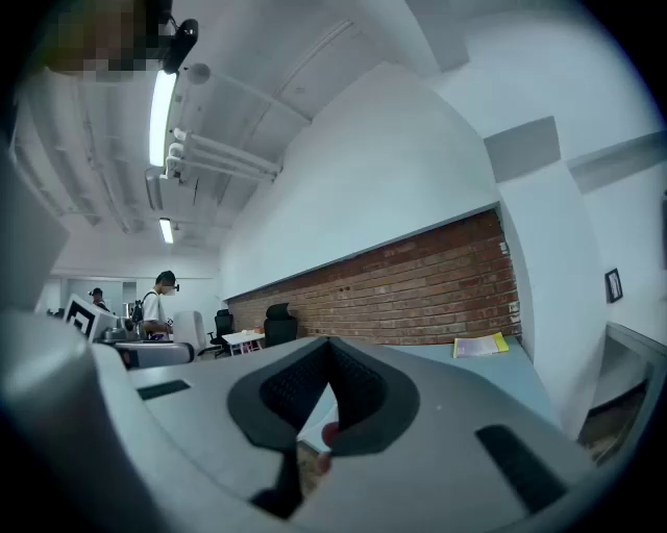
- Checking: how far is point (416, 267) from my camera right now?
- 3 ft
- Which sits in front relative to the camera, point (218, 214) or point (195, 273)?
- point (218, 214)
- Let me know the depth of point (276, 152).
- 6 ft
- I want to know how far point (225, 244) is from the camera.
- 12 ft
